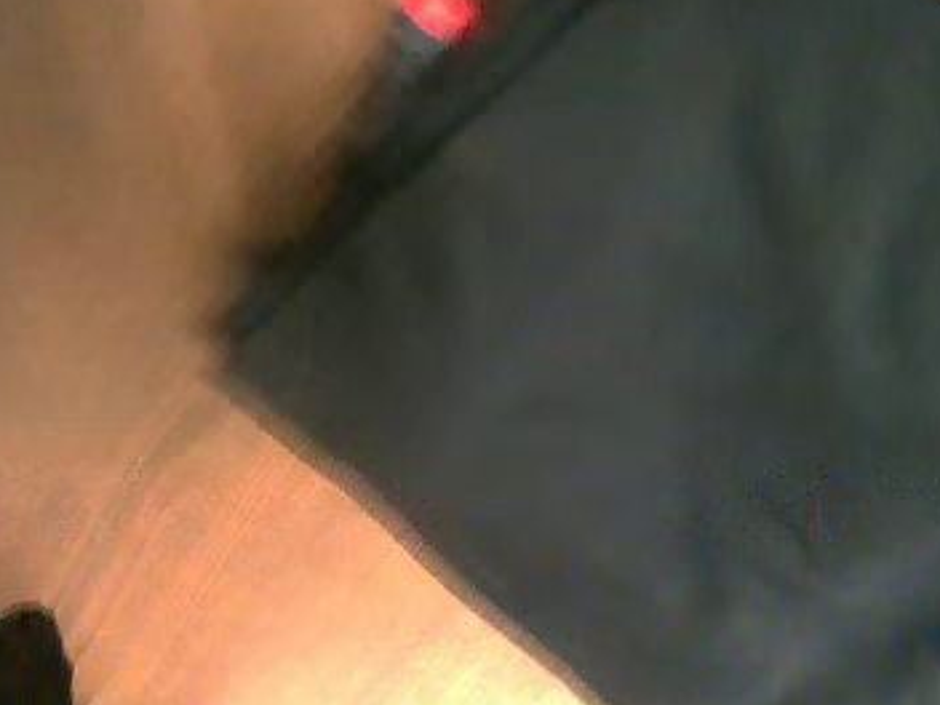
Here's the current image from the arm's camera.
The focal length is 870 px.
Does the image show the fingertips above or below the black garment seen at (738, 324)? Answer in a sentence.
In the image, the fingertips are below the black garment seen at (738, 324).

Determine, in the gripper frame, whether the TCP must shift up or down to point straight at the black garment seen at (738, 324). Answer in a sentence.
In the end effector's frame, pointing straight at the black garment seen at (738, 324) requires the gripper to move down.

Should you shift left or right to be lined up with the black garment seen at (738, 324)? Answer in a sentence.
The black garment seen at (738, 324) is positioned to the gripper's right.

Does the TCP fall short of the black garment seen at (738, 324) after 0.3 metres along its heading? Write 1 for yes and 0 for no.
0

